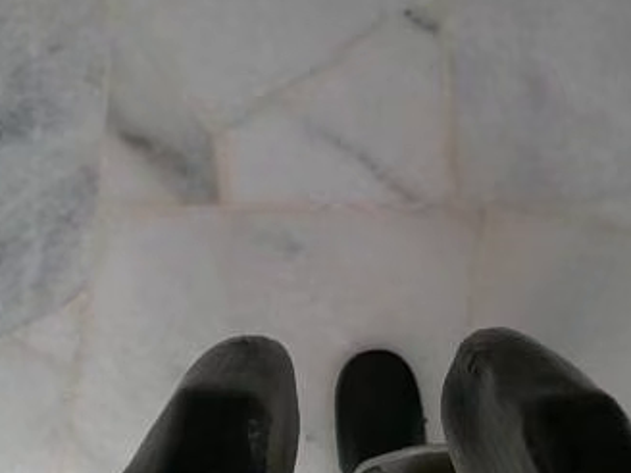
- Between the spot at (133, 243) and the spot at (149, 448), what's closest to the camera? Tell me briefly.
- Going with the spot at (149, 448).
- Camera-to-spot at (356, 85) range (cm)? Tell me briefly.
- 69.0 centimetres from the camera.
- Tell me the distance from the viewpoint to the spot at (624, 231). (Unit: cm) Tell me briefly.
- Estimated at 66.5 centimetres.
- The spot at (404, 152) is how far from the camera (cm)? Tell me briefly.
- Somewhere near 68.0 centimetres.
